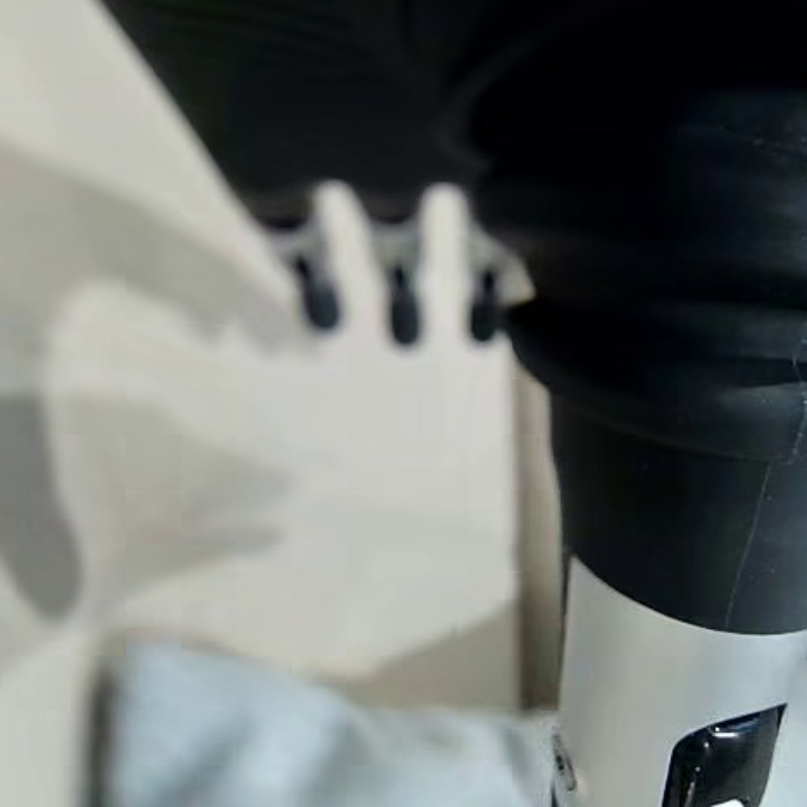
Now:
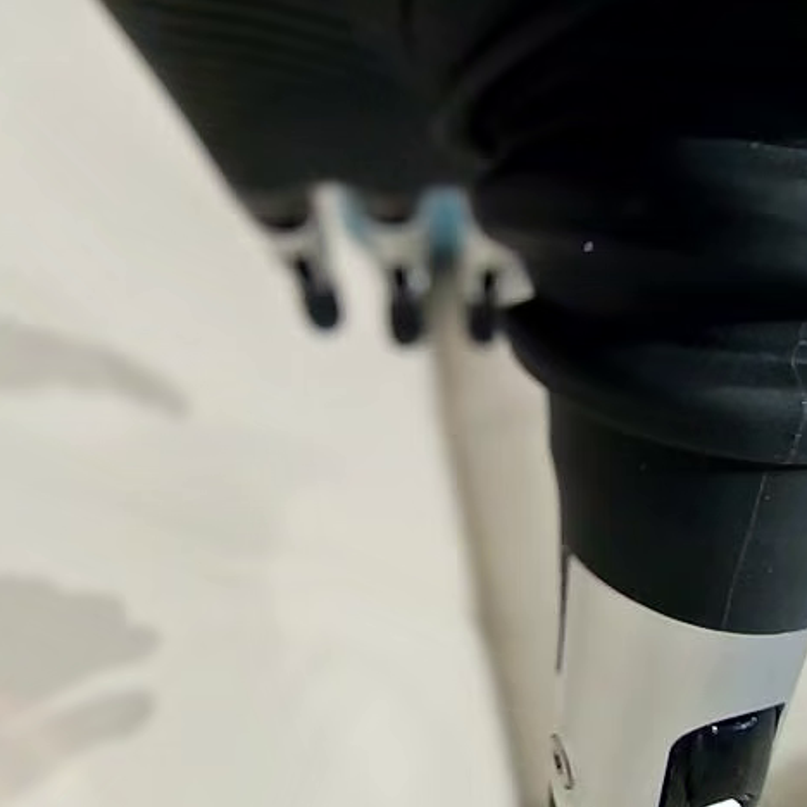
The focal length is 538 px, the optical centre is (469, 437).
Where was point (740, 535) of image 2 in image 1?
on the gripper
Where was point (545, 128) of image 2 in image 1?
on the gripper
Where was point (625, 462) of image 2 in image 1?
on the gripper
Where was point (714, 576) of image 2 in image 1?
on the gripper
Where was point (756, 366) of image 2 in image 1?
on the gripper
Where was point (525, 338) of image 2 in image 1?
on the gripper
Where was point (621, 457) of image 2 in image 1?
on the gripper
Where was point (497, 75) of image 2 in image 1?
on the gripper
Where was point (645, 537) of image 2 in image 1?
on the gripper
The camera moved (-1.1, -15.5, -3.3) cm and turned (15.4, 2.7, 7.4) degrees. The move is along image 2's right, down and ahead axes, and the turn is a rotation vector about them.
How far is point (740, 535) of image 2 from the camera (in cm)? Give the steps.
Match in image 1: it moves with the camera, so can't triangulate
Depth by eye ≈ 7.7 cm
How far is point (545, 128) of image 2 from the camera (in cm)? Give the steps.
Match in image 1: it moves with the camera, so can't triangulate
Depth by eye ≈ 6.8 cm
